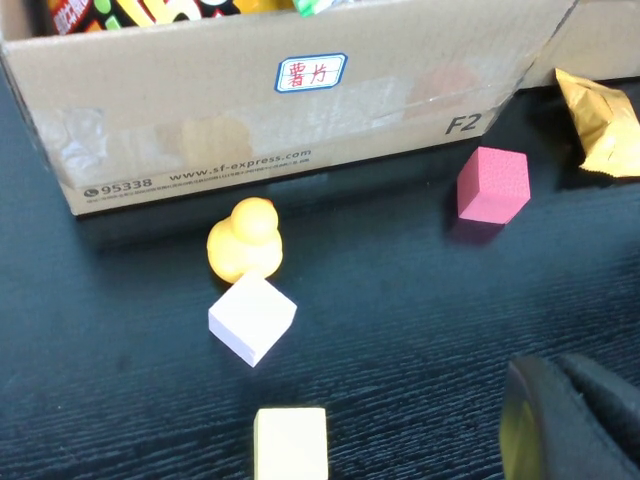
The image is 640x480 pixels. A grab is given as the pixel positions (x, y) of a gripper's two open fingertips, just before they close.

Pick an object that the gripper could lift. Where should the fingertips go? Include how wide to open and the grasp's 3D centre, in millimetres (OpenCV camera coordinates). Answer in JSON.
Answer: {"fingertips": [[215, 293], [286, 357]], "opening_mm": 60, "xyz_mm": [-40, 47, 370]}

